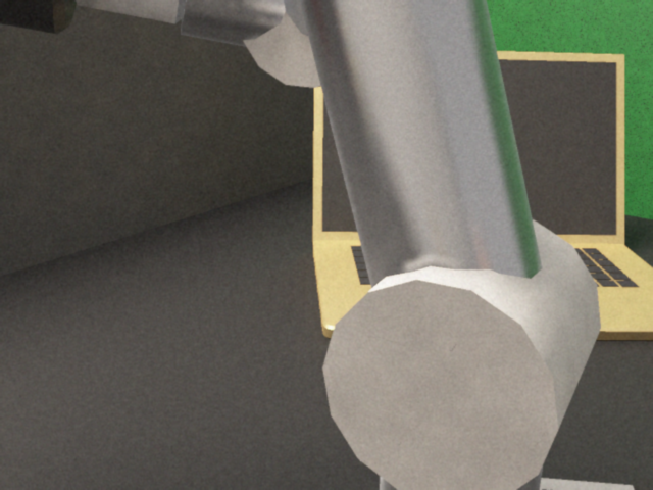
Okay, the spot at pixel (343, 223) versus the spot at pixel (333, 103): which one's closer to the camera?
The spot at pixel (333, 103).
How much extra distance from the camera does the spot at pixel (21, 329) have compared with the spot at pixel (199, 463)?
6.9in.
Estimate depth: the spot at pixel (191, 442).
20.6in.
In three-dimensional space, how far apart are the spot at pixel (456, 144) and the spot at pixel (199, 463)?
13.4in.
Where along the depth axis is the spot at pixel (553, 239), counting from the camera?
10.6in.
How far away from the viewer does the spot at pixel (456, 144) sit?
8.7in.
